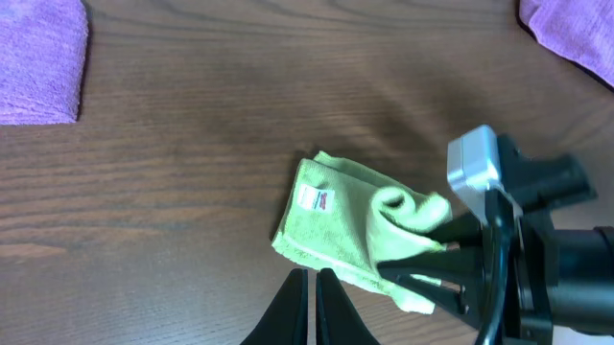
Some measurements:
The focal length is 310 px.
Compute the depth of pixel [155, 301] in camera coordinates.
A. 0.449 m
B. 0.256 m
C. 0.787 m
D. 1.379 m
B.
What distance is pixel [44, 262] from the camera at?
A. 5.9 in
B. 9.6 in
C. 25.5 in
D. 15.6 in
B.
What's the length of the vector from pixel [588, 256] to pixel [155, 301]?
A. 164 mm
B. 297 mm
B.
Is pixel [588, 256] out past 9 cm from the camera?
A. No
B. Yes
B.
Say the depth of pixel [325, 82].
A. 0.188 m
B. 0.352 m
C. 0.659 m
B.
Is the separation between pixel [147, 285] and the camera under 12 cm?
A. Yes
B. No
B.
